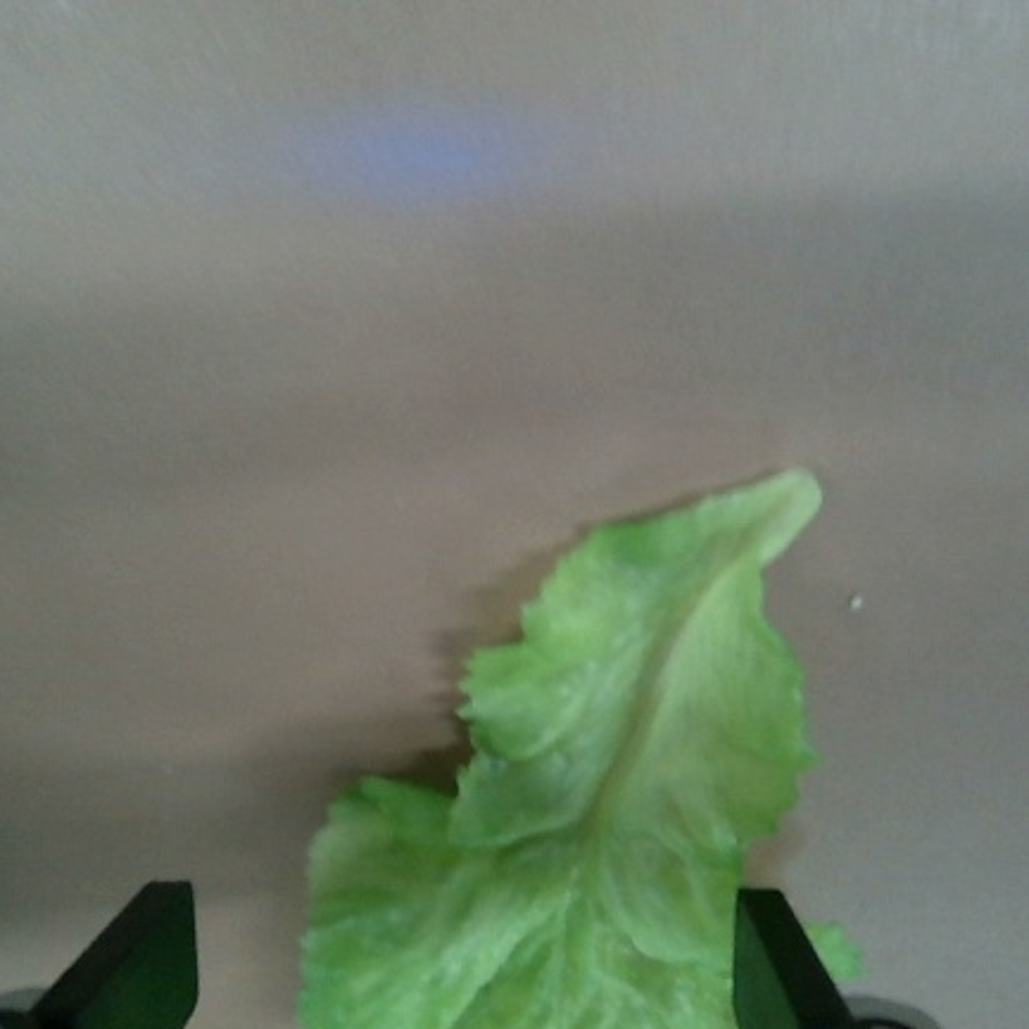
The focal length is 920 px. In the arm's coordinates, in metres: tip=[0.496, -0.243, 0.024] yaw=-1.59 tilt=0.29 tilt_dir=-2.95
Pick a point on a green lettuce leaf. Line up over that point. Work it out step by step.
Green lettuce leaf: pixel (519, 939)
Spot straight below the gripper: (472, 853)
Gap right in the picture ≈ 0.008 m
Gap up in the picture ≈ -0.023 m
Picture right, in the arm's axes = (cos(yaw), sin(yaw)) = (cos(-1.59), sin(-1.59)) = (-0.019, -1.000)
Picture up, in the arm's axes = (-sin(yaw), cos(yaw)) = (1.000, -0.019)
Move = gap right × picture right + gap up × picture up = 0.008 × (-0.019, -1.000) + (-0.023) × (1.000, -0.019) = (-0.023, -0.008) m
Goal = tip + move = (0.496, -0.243) + (-0.023, -0.008) = (0.473, -0.251) m
Distance to move = √((-0.023)² + (-0.008)²) = 0.024 m
Lined up already (within 0.02 m)? 0.024 ≥ 0.02, so no
